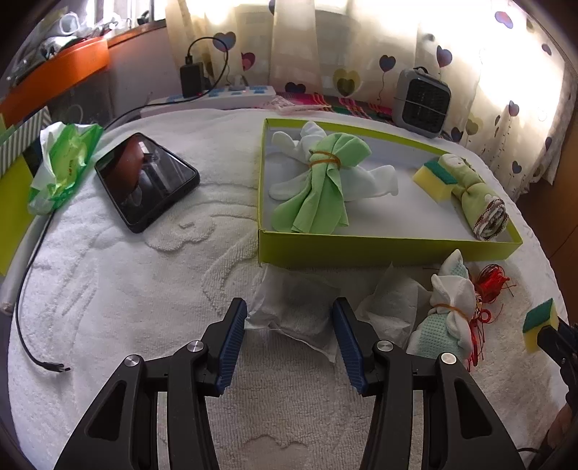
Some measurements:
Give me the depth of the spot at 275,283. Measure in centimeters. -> 11.7 cm
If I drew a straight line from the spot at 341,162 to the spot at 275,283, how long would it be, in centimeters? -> 9.8 cm
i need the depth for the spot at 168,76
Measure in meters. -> 0.325 m
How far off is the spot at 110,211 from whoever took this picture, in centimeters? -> 15.7 cm
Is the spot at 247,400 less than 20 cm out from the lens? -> yes
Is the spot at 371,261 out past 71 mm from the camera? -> yes
